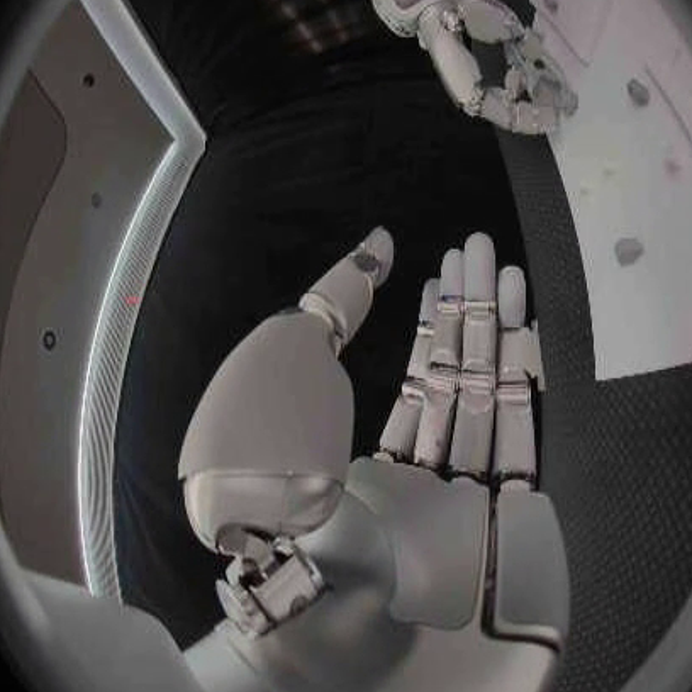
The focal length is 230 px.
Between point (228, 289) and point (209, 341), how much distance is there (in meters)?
0.199

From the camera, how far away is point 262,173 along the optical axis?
43.78 inches

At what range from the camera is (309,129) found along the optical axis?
44.05 inches

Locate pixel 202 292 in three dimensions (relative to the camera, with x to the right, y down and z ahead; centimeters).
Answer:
(-68.2, -19.2, 97.4)

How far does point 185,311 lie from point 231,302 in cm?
30.3

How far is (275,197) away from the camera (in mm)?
1022

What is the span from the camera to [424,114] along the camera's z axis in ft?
2.888

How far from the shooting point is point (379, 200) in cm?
86.3

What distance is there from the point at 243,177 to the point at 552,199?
1.449m

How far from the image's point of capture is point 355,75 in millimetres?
1108

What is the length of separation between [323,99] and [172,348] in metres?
1.488

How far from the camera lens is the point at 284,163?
1.087m

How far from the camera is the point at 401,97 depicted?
99.8 cm

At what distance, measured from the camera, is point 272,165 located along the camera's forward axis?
3.646ft

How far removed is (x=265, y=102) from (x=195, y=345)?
1.478 meters

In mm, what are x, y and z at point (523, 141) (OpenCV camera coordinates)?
(279, -260, 240)

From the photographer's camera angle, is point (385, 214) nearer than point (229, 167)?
Yes

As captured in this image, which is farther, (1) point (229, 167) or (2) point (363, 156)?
(1) point (229, 167)

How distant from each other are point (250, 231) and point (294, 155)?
44.1cm

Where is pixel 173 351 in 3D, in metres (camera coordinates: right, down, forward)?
(-0.813, 0.034, 0.931)
